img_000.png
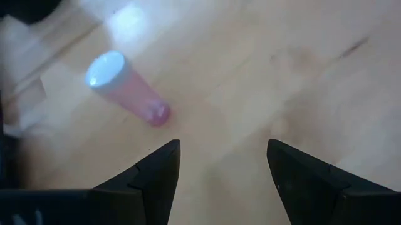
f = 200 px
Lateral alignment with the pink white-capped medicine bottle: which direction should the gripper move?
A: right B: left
B
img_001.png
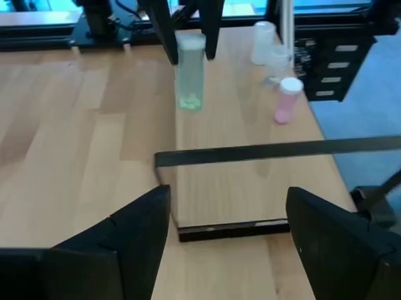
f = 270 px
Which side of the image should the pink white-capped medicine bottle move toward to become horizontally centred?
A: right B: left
B
